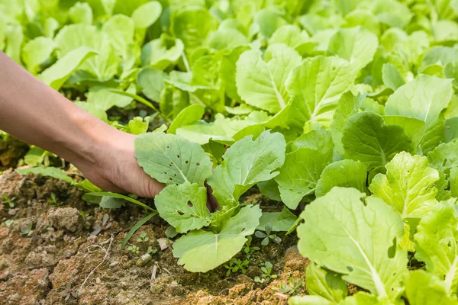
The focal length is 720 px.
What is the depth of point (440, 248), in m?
0.789
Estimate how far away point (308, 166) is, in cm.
93.4
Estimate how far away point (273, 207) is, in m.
0.979
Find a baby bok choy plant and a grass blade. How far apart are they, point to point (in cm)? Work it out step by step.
Baby bok choy plant: pixel (191, 192), depth ≈ 91.3 cm
Grass blade: pixel (122, 197), depth ≈ 95.8 cm
Gap in the image plane ≈ 9.5 cm
Depth gap = 95.8 − 91.3 = 4.5 cm
Total distance = √(gap in the image plane² + depth gap²) = √(9.5² + 4.5²) = 10.5 cm
